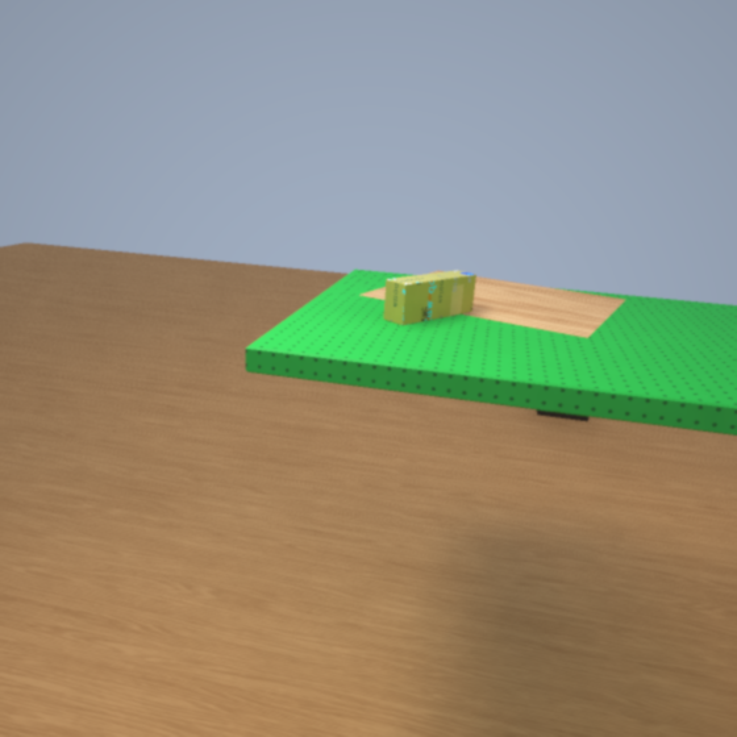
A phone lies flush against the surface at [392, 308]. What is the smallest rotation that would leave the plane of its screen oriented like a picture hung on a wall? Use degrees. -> 0 deg.
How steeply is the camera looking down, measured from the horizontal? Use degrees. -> 19 deg.
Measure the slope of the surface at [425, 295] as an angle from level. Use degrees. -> 90 deg.
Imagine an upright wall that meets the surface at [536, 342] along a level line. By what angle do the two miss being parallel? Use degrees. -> 90 deg.
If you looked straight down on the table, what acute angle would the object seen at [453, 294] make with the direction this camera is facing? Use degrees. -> 47 deg.
